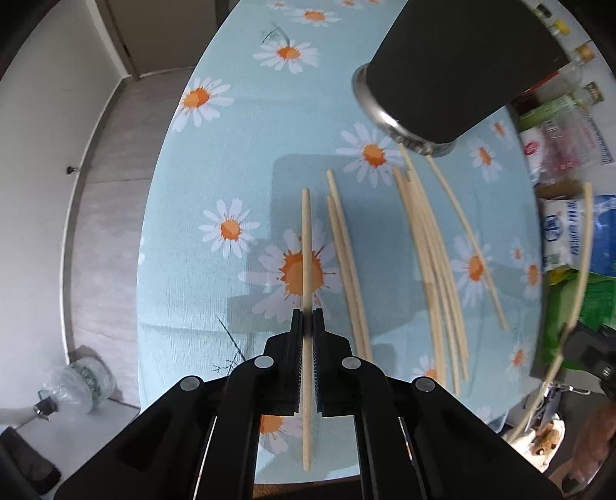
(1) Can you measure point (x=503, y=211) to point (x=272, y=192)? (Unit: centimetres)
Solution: 24.2 cm
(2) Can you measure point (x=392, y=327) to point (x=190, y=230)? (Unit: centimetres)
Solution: 15.0 cm
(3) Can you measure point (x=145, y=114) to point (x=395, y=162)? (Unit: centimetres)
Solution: 149.0 cm
